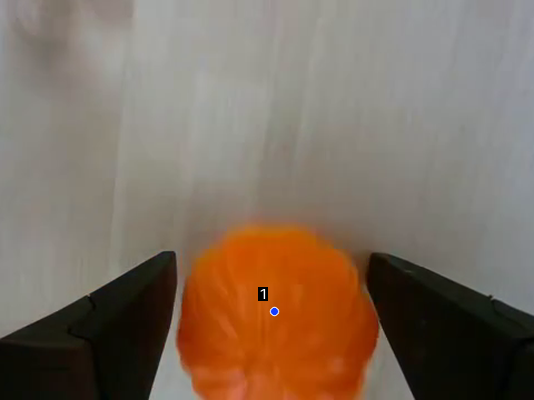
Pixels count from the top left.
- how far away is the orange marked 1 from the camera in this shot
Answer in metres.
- 0.086 m
